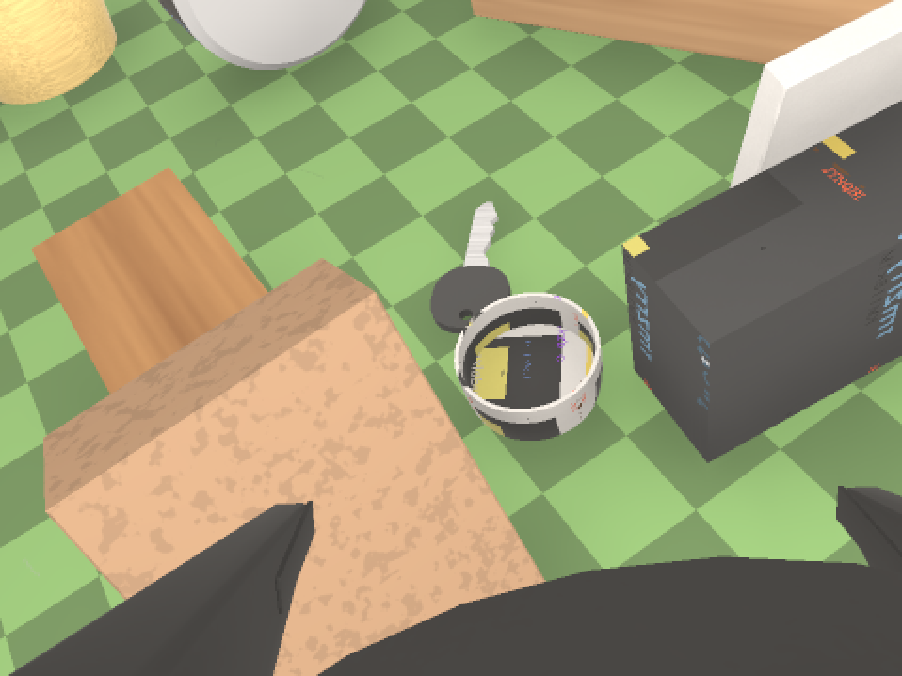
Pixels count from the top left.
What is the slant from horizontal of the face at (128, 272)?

Approx. 0 deg.

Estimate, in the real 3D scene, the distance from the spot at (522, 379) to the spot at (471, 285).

Approx. 3.9 centimetres.

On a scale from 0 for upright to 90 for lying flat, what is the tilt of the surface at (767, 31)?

Approx. 0 deg.

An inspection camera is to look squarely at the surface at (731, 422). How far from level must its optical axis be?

Approx. 0 deg.

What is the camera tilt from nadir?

Approx. 39 deg.

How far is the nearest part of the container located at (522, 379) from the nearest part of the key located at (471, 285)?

Approx. 0.5 centimetres.

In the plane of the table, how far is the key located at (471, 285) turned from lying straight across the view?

Approx. 80 deg.

